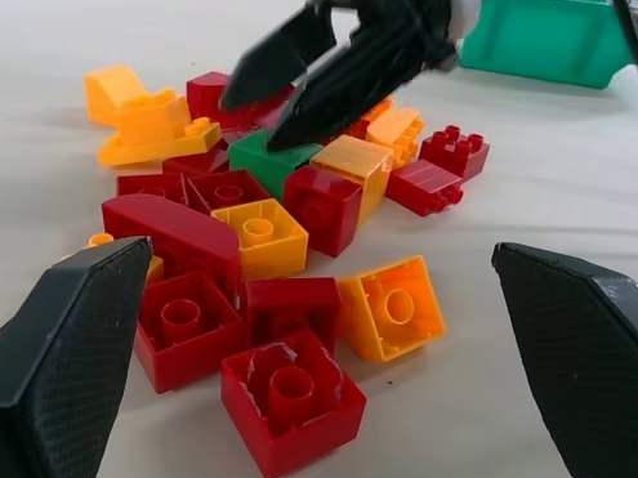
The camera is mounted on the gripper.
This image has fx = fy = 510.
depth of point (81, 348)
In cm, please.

Roughly 6.8 cm.

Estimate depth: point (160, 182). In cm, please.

About 23.2 cm.

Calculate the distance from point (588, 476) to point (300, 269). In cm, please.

About 14.3 cm, straight-line.

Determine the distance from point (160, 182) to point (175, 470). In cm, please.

~13.2 cm

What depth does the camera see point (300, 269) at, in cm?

The camera is 20.9 cm from point (300, 269).

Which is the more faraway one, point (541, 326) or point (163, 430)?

point (163, 430)

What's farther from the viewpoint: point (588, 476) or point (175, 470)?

Point (175, 470).

